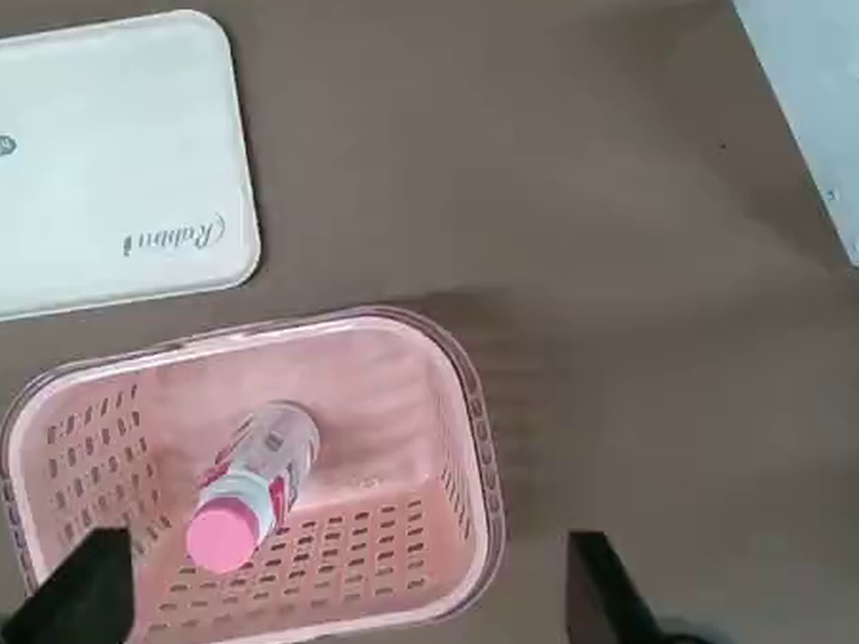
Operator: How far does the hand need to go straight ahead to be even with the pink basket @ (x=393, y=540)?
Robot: 14.6 inches
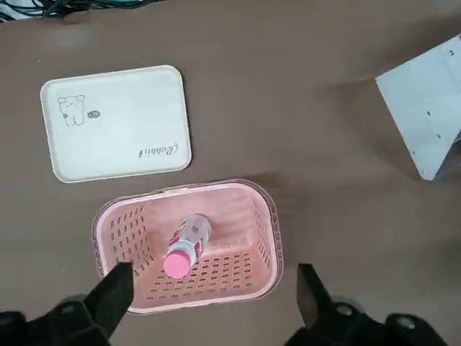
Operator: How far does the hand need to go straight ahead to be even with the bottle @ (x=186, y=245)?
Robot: 10.9 inches
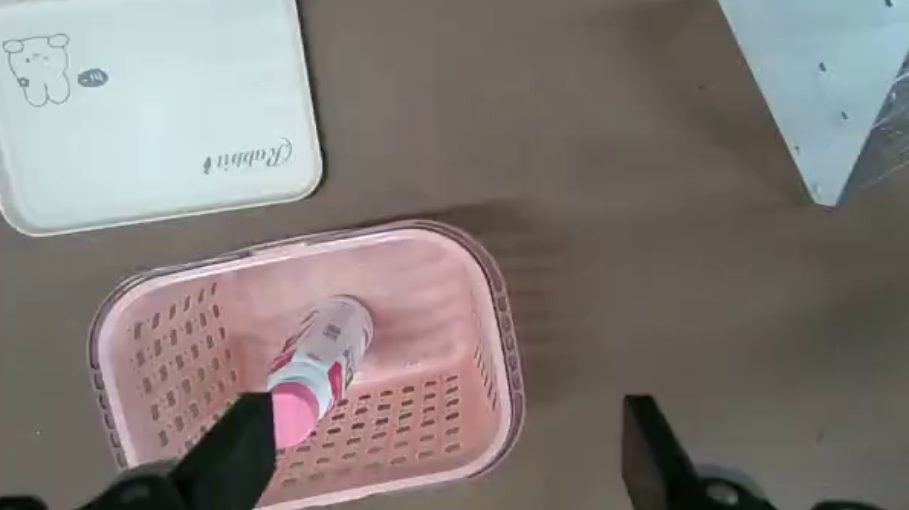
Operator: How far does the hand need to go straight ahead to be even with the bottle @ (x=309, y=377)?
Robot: 9.7 inches
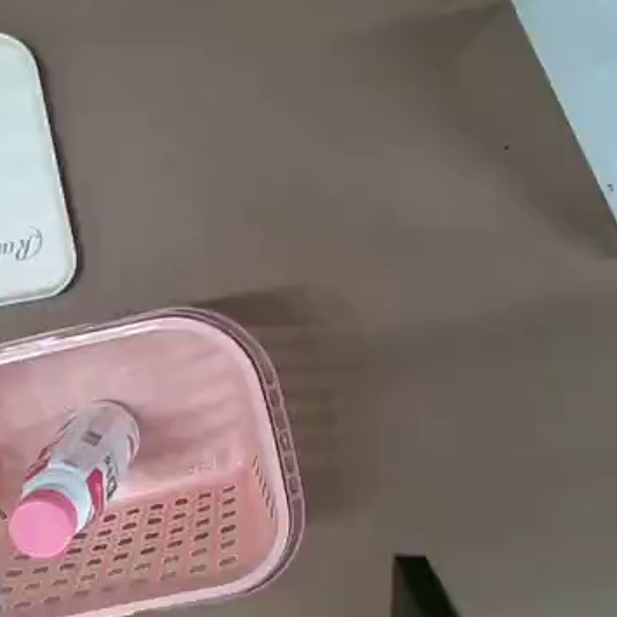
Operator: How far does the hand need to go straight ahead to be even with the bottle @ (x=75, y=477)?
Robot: 11.0 inches
